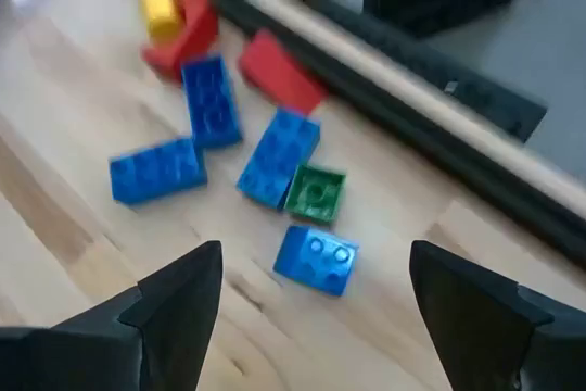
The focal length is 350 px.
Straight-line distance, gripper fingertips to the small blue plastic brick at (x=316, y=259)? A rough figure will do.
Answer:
Approximately 101 millimetres.
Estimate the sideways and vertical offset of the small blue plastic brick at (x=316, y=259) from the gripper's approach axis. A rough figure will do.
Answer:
Right: 10 millimetres, down: 52 millimetres.
